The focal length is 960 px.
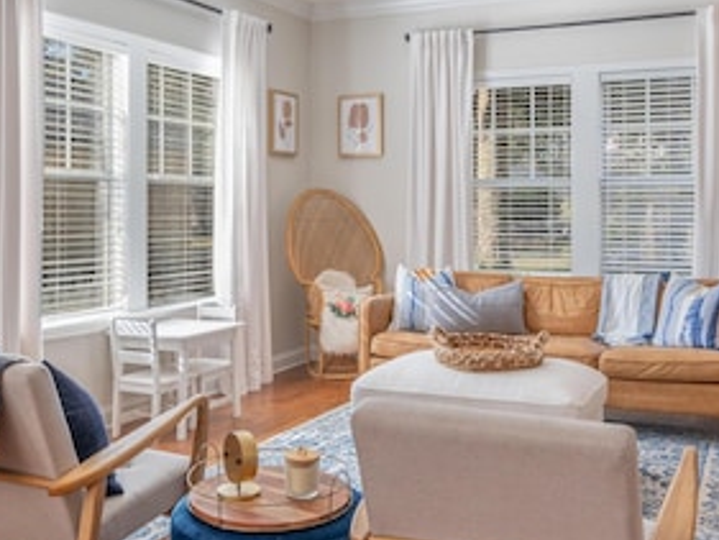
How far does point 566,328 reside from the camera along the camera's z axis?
5849 millimetres

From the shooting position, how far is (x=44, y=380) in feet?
7.39

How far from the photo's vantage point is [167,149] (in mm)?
5758

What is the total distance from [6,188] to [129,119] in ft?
4.41

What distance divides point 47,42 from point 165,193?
4.30 feet

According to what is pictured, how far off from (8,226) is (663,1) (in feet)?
14.7

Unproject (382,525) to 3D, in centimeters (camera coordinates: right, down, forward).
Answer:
(4, 52, 199)

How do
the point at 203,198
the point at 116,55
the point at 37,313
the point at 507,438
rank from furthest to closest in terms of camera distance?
1. the point at 203,198
2. the point at 116,55
3. the point at 37,313
4. the point at 507,438

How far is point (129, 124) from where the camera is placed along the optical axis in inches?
211

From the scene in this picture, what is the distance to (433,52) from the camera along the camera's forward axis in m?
6.93

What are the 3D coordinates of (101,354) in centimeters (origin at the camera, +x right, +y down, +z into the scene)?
(-140, 46, 510)

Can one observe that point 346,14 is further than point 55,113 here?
Yes

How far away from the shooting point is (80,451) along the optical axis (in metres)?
2.46

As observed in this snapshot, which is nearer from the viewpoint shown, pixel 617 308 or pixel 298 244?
pixel 617 308

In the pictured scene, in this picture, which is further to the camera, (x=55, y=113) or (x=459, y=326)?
(x=459, y=326)

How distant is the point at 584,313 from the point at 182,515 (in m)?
3.94

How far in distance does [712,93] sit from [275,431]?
343cm

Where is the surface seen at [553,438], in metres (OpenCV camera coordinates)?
(0.34, 0.30, 1.77)

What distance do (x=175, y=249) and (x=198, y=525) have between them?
376 cm

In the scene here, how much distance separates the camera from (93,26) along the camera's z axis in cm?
495

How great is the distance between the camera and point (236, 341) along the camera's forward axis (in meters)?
5.39

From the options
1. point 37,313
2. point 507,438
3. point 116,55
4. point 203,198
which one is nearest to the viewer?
point 507,438

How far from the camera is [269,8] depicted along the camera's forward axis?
22.3ft
